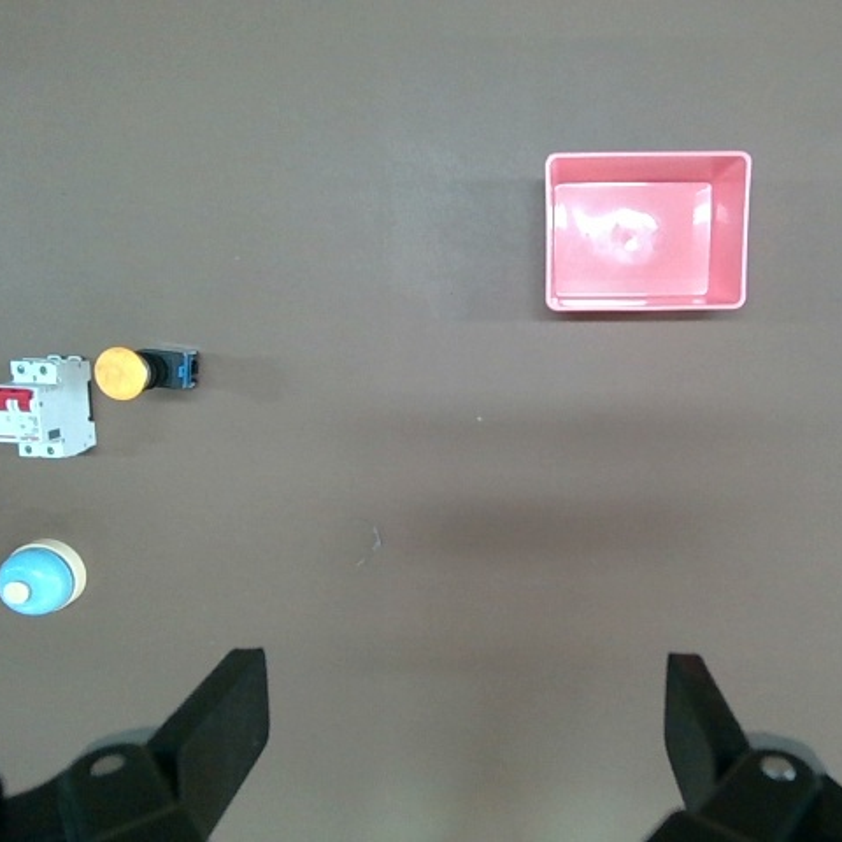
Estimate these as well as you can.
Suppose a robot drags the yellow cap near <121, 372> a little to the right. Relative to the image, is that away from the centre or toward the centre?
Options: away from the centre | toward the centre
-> toward the centre
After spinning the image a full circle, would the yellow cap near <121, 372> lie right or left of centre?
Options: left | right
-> left
